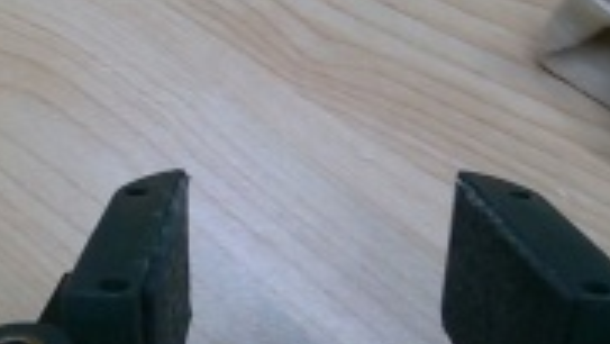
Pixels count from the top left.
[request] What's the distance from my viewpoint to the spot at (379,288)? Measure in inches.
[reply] 5.2 inches.
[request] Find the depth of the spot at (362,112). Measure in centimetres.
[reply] 15.8 centimetres.
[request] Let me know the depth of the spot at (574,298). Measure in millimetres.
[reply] 71 millimetres.
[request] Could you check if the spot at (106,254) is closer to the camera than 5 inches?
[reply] Yes.
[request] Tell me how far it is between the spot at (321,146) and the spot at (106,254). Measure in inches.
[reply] 3.1 inches.
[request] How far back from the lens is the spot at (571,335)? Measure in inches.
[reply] 2.8 inches.
